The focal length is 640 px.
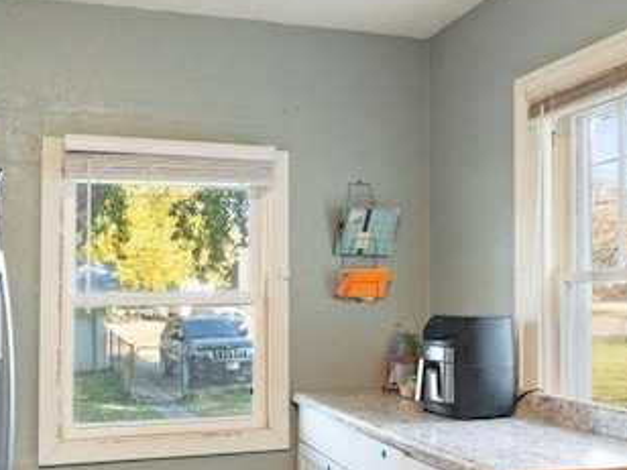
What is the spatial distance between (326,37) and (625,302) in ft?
5.45

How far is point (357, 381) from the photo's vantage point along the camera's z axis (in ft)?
9.51

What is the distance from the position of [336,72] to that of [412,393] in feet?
4.77

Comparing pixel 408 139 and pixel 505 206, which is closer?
pixel 505 206

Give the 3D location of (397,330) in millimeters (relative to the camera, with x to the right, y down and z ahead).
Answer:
(374, 449, 2979)

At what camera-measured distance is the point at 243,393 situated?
109 inches

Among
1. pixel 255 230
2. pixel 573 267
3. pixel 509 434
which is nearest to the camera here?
pixel 509 434

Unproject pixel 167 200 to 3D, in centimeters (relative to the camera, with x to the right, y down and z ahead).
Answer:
(-63, -14, 270)

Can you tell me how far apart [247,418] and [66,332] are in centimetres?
87

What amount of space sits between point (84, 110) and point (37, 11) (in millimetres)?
426

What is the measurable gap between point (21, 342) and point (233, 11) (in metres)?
1.62

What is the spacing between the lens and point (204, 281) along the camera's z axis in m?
2.73

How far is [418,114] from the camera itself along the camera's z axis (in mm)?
3140

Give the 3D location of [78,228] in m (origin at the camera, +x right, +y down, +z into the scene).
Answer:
(-0.97, -0.02, 2.54)

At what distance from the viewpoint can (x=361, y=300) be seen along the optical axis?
9.59 feet

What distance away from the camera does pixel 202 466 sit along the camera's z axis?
2593 millimetres

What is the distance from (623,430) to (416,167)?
1.50 metres

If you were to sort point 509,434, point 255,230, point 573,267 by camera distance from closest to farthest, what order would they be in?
point 509,434 < point 573,267 < point 255,230

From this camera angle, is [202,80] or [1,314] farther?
[202,80]

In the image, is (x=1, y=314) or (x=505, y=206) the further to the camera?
(x=505, y=206)

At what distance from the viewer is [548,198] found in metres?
2.43

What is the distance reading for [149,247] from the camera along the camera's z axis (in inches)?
105

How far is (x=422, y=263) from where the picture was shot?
3.07 metres
